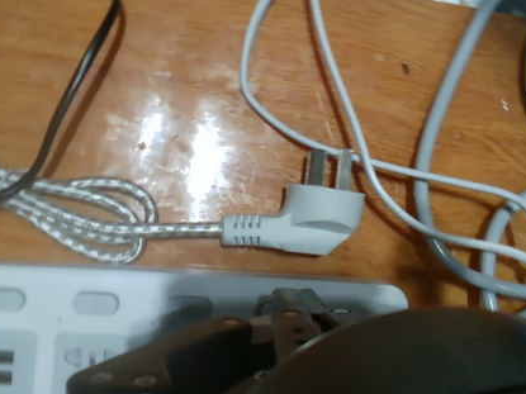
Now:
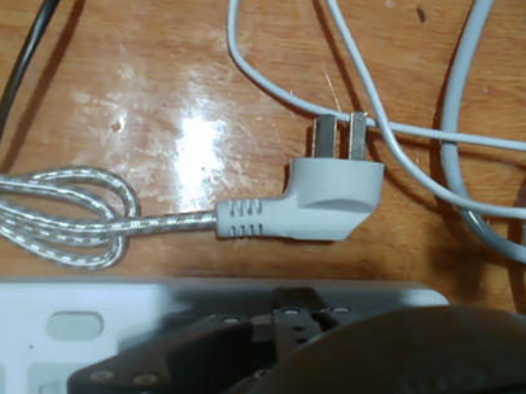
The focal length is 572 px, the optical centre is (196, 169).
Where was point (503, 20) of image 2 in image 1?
[476, 78]
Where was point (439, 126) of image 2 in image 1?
[414, 164]
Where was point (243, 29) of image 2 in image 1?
[254, 71]
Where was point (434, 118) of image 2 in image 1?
[411, 157]
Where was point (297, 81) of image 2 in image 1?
[297, 118]
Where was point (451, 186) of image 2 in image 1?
[421, 217]
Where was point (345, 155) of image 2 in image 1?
[333, 184]
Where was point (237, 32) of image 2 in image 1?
[249, 73]
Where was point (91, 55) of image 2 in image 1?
[125, 84]
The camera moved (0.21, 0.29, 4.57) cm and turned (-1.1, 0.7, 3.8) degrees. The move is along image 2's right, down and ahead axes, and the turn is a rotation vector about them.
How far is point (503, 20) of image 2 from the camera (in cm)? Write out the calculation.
Same point in image 1: (476, 78)
Lens distortion: small
Corrected for the turn = (476, 78) rotated by (1.1, -0.7, -3.8) degrees = (461, 49)
Disparity in x = 461 − 503 = -42 px
Pixels from centre = 461 − 196 = 265 px
Depth = (focal length × move right − pixels from centre × move ahead) / disparity = (572 × 0.21 − 265 × 4.57) / (-42) = (120.12 − 1211.05) / (-42) = -1090.93 / (-42) = 26.0 cm
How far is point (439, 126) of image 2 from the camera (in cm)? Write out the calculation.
Same point in image 1: (414, 164)
Lens distortion: small
Corrected for the turn = (414, 164) rotated by (1.1, -0.7, -3.8) degrees = (405, 139)
Disparity in x = 405 − 439 = -34 px
Pixels from centre = 405 − 196 = 209 px
Depth = (focal length × move right − pixels from centre × move ahead) / disparity = (572 × 0.21 − 209 × 4.57) / (-34) = (120.12 − 955.13) / (-34) = -835.01 / (-34) = 24.6 cm
